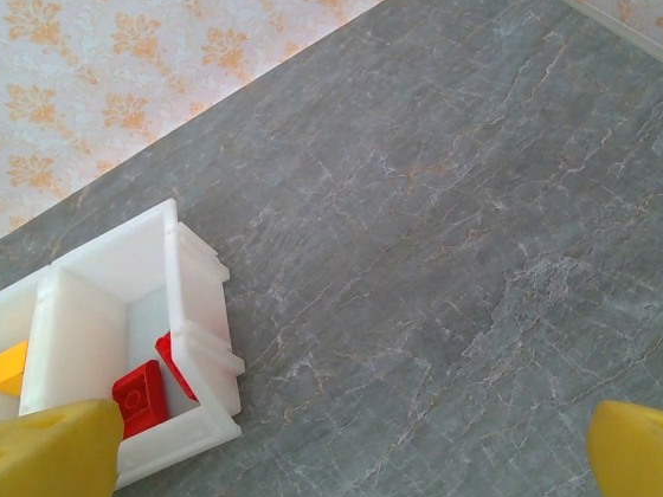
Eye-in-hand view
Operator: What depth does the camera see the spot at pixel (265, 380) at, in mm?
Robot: Looks like 344mm.
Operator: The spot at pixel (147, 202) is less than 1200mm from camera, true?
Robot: Yes.
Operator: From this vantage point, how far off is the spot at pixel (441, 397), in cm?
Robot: About 28.5cm.
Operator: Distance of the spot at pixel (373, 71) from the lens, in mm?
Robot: The spot at pixel (373, 71) sits about 480mm away.
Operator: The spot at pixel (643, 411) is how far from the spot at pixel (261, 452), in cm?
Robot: I'd say 28.0cm.
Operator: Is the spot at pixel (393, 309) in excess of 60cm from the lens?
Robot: No.
